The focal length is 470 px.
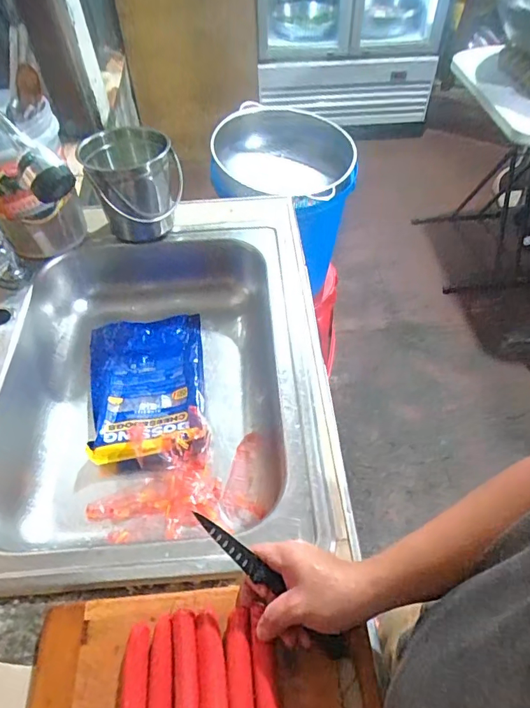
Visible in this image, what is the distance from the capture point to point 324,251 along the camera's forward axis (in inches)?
44.10

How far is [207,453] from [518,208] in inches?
73.14

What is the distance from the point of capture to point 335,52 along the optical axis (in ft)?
5.502

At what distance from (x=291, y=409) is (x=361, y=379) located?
106.3 centimetres

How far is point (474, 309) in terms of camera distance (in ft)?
5.805

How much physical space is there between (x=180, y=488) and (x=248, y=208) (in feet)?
1.703

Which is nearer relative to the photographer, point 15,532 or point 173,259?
point 15,532

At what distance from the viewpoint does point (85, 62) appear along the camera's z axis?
1.581m

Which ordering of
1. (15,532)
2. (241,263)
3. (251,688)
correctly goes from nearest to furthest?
1. (251,688)
2. (15,532)
3. (241,263)

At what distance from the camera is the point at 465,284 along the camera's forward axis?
6.113 ft

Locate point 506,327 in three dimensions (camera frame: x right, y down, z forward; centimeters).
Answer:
(86.3, -9.5, 167.0)

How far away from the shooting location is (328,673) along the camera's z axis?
0.456m

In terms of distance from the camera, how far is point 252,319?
887 mm

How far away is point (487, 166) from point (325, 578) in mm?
2508

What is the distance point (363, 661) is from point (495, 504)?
204mm

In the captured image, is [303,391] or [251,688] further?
[303,391]

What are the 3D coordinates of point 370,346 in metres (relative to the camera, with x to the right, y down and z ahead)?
(0.391, -0.027, 1.730)

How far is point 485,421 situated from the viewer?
1555 millimetres

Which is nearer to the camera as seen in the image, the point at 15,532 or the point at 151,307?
the point at 15,532

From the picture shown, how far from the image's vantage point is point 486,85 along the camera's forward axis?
4.118ft

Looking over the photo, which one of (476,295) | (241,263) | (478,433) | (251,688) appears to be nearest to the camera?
(251,688)

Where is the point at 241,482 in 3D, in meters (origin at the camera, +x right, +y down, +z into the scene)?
(-0.036, 0.197, 0.715)

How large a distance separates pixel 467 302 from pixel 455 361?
0.280m
